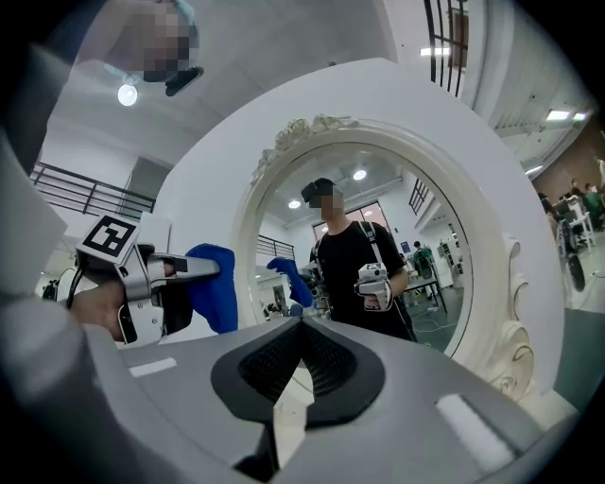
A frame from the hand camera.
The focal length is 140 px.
Find any cloth. Give the pixel, then the depth in cm.
Answer:
<215, 289>, 18.6 cm
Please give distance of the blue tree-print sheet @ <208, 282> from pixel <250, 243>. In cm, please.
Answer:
I'd need a view that shows the blue tree-print sheet, and this one doesn't.
How far does the camera sit from pixel <249, 324>? In cm, please.
Answer:
Roughly 31.0 cm from the viewpoint.
Could you estimate how far pixel <218, 128> is from the camera? In cm, please.
Answer:
It's roughly 88.7 cm from the lens.
